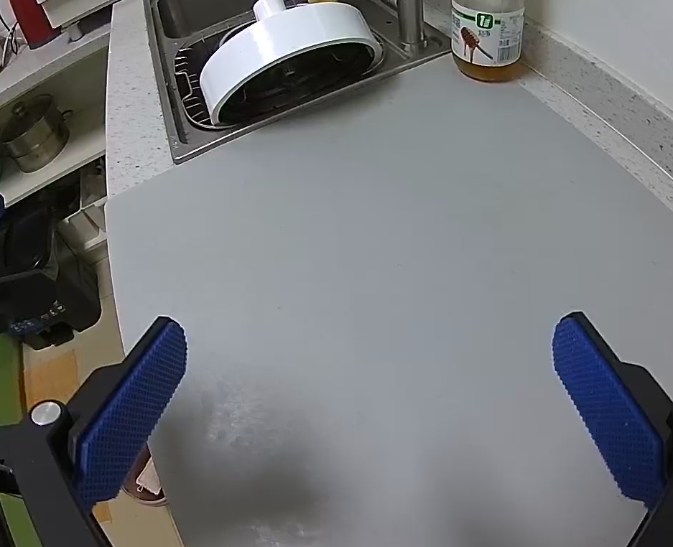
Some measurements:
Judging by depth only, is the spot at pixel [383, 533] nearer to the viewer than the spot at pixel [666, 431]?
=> no
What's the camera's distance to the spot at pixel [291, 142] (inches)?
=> about 18.3 inches
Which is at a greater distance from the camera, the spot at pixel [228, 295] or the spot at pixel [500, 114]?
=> the spot at pixel [500, 114]
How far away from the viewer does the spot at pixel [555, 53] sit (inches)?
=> about 16.7 inches
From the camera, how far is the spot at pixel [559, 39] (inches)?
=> about 16.1 inches
